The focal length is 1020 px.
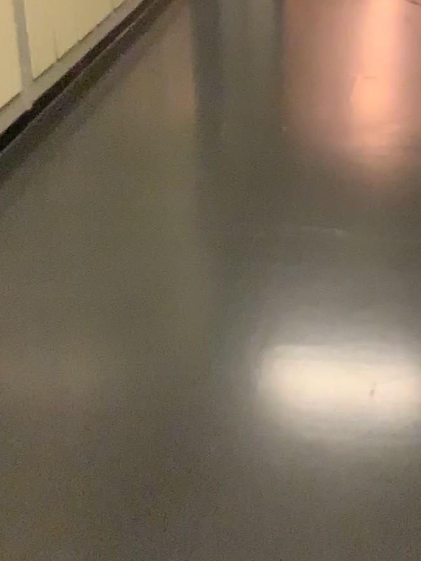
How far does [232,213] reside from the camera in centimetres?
332

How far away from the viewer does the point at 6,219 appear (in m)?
3.34

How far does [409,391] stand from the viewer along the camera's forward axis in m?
2.42

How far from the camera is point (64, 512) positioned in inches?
83.2

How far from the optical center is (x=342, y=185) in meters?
3.49

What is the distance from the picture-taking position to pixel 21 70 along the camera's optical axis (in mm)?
3969

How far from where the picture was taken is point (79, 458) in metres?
2.26

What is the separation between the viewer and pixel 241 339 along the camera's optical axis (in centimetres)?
266

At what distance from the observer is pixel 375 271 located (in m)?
2.94

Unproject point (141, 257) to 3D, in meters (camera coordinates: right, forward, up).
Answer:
(-0.21, 3.08, 0.07)

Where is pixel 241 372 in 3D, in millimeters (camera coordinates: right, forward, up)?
(78, 2531, -222)
